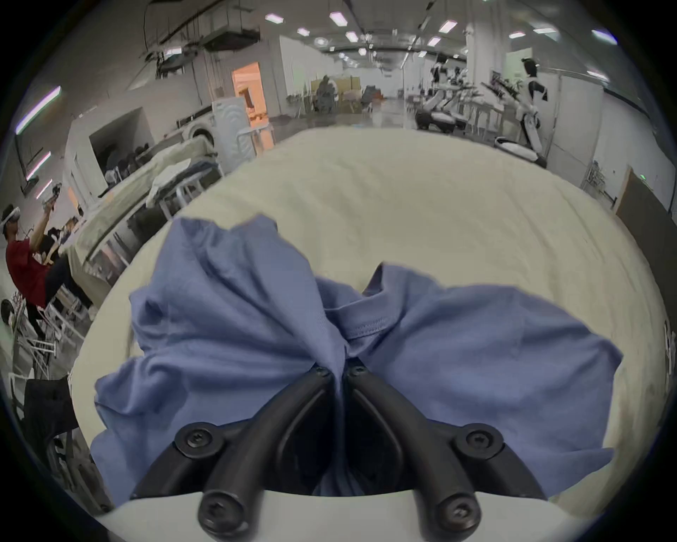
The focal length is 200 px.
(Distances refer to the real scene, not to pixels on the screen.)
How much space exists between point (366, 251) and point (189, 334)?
7.73 inches

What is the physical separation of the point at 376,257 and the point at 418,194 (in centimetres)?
15.0

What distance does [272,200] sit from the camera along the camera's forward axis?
29.4cm

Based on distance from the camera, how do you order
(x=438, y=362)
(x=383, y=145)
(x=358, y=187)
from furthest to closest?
(x=383, y=145) → (x=358, y=187) → (x=438, y=362)

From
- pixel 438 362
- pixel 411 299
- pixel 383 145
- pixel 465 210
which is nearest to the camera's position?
pixel 438 362

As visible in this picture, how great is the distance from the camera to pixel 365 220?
0.23m

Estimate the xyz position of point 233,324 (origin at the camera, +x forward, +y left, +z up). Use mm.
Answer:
(148, 87, -44)

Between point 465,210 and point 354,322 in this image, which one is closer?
point 354,322

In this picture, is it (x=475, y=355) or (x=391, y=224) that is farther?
(x=391, y=224)

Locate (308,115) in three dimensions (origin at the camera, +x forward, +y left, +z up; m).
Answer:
(5.160, 0.973, 5.046)

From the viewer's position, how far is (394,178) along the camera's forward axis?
0.31 metres

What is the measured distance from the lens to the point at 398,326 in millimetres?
147

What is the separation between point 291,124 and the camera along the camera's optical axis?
4473 mm

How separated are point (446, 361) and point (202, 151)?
1.67 metres

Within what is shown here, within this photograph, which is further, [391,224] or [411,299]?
[391,224]

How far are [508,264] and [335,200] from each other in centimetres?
23.6

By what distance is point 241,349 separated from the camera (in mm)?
149

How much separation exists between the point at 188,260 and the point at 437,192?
1.140 feet

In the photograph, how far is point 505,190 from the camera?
11.30 inches

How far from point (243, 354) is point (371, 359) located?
10.5 centimetres

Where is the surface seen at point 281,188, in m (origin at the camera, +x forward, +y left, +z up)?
(0.322, 0.100, 0.146)

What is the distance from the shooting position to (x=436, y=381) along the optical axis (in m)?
0.12

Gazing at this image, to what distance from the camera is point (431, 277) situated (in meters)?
0.17
